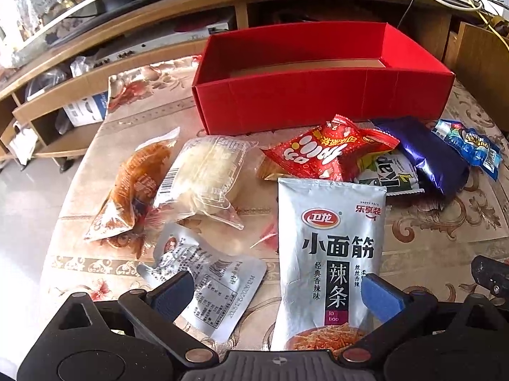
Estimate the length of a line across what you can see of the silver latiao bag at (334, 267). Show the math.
Real size ≈ 6.0 cm
Opposite edges: (279, 265), (379, 269)
Size in the image = √((379 - 279)² + (269 - 265)²) = 100 px
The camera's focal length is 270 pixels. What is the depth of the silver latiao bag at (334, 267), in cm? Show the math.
Distance from the camera = focal length · real size / size in the image = 270 · 6.0 / 100 = 16.2 cm
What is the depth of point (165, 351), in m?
0.06
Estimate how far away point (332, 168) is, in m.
0.19
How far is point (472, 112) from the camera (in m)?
0.28
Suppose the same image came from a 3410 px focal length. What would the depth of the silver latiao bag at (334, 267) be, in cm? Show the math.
Distance from the camera = focal length · real size / size in the image = 3410 · 6.0 / 100 = 204.6 cm
